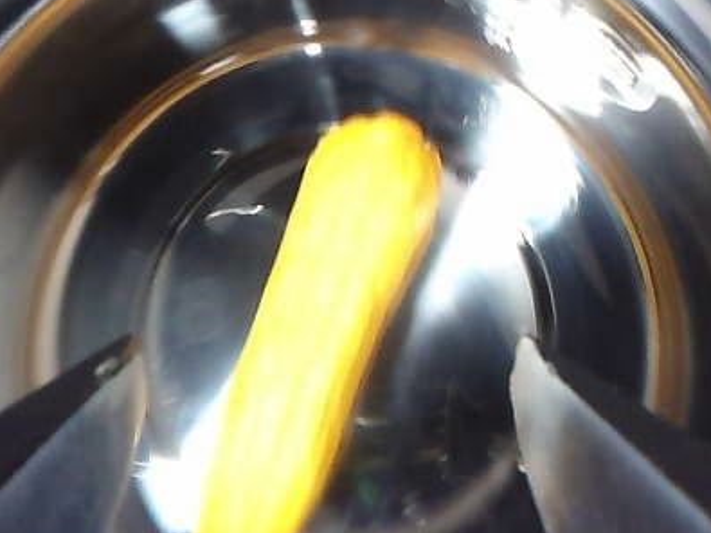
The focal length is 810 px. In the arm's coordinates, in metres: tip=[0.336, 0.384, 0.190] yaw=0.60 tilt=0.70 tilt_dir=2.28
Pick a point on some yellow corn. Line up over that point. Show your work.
Yellow corn: pixel (351, 222)
Spot straight below the gripper: (355, 399)
Error right in the image ≈ -0.001 m
Error up in the image ≈ 0.045 m
Image right, in the arm's axes = (cos(yaw), sin(yaw)) = (cos(0.60), sin(0.60)) = (0.825, 0.565)
Image up, in the arm's axes = (-sin(yaw), cos(yaw)) = (-0.565, 0.825)
Move = error right × image right + error up × image up = -0.001 × (0.825, 0.565) + 0.045 × (-0.565, 0.825) = (-0.026, 0.037) m
New position = tip + move = (0.336, 0.384) + (-0.026, 0.037) = (0.310, 0.421) m
Length of the move = √((-0.026)² + 0.037²) = 0.045 m
Lined up to begin with (within 0.02 m)? 0.045 ≥ 0.02, so no
